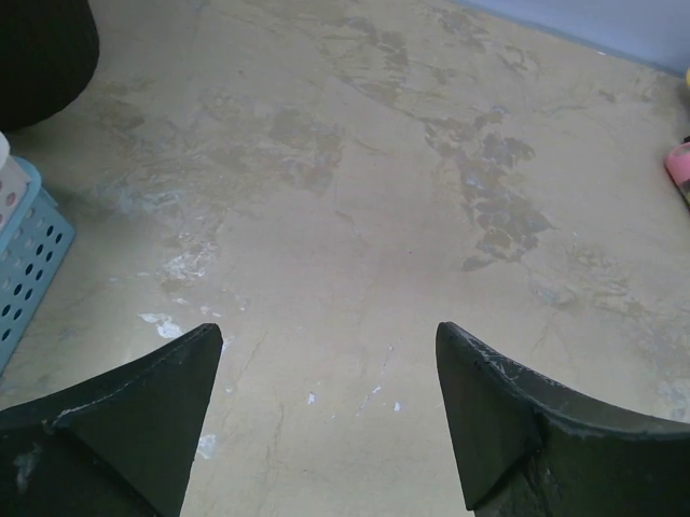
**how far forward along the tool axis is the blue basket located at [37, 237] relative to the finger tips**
12.2 cm

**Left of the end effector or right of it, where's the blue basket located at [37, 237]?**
left

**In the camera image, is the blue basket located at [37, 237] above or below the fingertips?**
above

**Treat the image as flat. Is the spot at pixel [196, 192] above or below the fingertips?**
above

